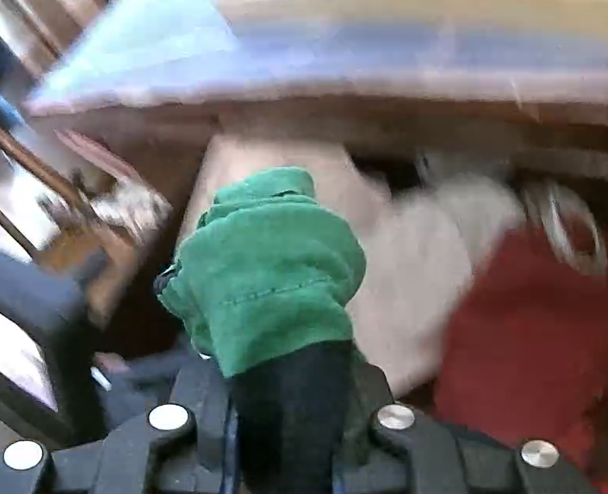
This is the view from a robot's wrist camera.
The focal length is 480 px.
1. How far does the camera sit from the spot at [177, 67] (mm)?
356 millimeters
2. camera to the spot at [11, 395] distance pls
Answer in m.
0.203 meters
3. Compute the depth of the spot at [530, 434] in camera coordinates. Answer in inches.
8.0 inches
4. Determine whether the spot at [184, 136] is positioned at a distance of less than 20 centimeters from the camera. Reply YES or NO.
NO
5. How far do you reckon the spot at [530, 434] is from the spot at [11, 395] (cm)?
25.9 centimeters
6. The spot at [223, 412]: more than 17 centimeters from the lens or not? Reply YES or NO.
NO
